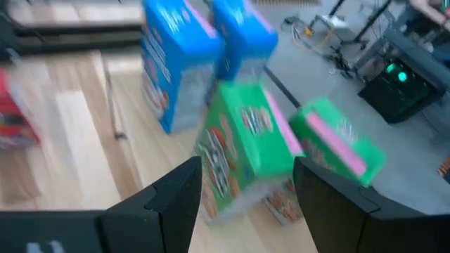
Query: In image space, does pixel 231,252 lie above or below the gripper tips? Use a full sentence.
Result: In the picture, pixel 231,252 is below the gripper tips.
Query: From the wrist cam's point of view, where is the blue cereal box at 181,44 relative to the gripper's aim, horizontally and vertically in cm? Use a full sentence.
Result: In the plane perpendicular to the gripper's axis, the tool must move to align with the blue cereal box at 181,44 by 4.7 centimeters left and 5.5 centimeters up.
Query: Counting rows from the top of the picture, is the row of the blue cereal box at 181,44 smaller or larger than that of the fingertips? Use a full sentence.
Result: The row number is smaller for the blue cereal box at 181,44.
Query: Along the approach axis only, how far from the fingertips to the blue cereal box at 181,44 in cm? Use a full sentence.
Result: Ignoring sideways offset, the blue cereal box at 181,44 is ahead of the fingertips along the gripper's pointing direction by 9.4 centimeters.
